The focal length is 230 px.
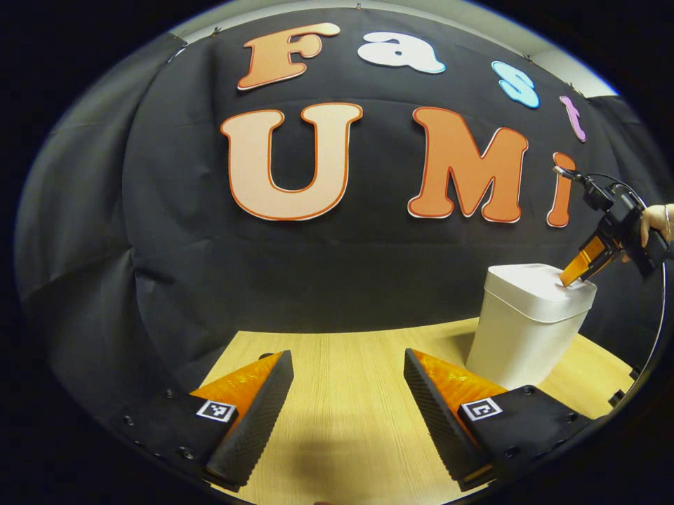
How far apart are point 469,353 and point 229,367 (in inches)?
25.23

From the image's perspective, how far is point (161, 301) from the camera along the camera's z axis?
41.4 centimetres

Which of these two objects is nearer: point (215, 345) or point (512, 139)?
point (512, 139)

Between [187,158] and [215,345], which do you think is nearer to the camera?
[187,158]

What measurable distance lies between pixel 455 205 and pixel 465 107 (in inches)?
11.95

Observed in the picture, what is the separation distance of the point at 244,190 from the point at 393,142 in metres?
0.358

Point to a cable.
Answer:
[663,301]

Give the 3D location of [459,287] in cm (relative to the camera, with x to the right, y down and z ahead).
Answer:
(36.5, 11.7, 59.4)

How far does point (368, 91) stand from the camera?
38.2cm

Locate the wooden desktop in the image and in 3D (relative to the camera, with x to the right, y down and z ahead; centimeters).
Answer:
(347,421), at (1.7, 39.1, 33.6)

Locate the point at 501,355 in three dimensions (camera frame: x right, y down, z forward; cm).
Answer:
(32.9, 23.5, 31.7)

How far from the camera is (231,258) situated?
550 mm

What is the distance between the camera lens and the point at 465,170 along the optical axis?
17.58 inches

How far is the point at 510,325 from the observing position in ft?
1.001

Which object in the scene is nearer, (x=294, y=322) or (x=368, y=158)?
(x=368, y=158)

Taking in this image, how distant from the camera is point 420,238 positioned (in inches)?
20.86

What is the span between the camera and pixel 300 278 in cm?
57.8

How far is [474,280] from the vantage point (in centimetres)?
58.6

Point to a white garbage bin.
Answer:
(523, 330)

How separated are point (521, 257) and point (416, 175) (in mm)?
465
